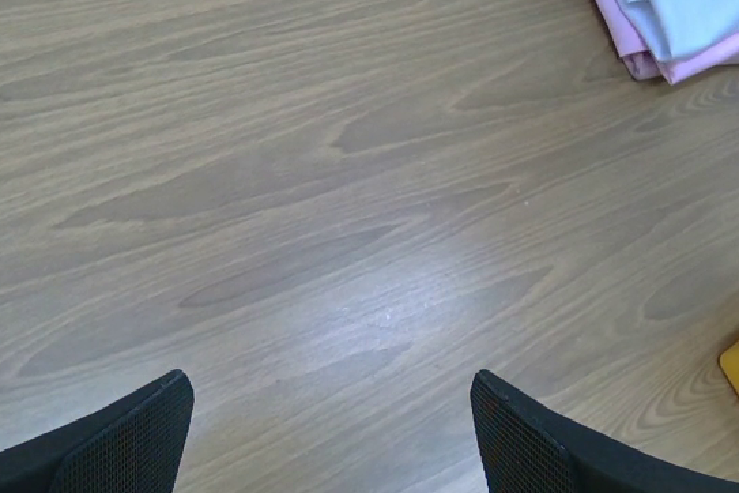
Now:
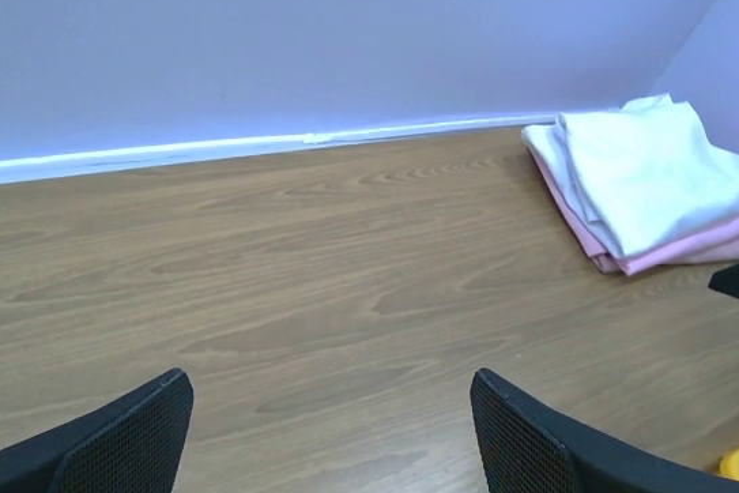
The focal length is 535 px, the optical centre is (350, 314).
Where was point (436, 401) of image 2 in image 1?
[421, 273]
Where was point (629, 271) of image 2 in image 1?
[673, 79]
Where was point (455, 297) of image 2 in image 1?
[445, 122]
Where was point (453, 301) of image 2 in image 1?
[443, 128]
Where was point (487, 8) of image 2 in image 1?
out of view
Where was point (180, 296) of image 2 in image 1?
[43, 138]
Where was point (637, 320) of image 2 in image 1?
[672, 147]
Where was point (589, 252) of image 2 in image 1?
[622, 50]
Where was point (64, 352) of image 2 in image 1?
out of view
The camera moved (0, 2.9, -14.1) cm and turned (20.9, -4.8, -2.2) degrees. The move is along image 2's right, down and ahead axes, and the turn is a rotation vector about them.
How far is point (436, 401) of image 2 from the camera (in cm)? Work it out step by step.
Match in image 1: (421, 273)
Lens distortion: small
With the camera's turn undone = (421, 273) rotated by (-20.9, 4.8, 2.2) degrees = (469, 478)
Shift in y = 478 - 401 = 77 px
Pixels from centre = 478 - 314 = 164 px
Depth = (focal length × move down - pixels from centre × move ahead) / shift = (535 × 2.9 - 164 × (-14.1)) / 77 = (1551.5 - (-2312.4)) / 77 = 3863.9 / 77 = 50.2 cm
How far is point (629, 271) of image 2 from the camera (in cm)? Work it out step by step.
Match in image 1: (673, 79)
Lens distortion: small
With the camera's turn undone = (673, 79) rotated by (-20.9, 4.8, 2.2) degrees = (712, 294)
Shift in x = 712 - 629 = 83 px
Pixels from centre = 712 - 350 = 362 px
Depth = (focal length × move right - pixels from centre × move ahead) / shift = (535 × 0 - 362 × (-14.1)) / 83 = (0 - (-5104.2)) / 83 = 5104.2 / 83 = 61.5 cm
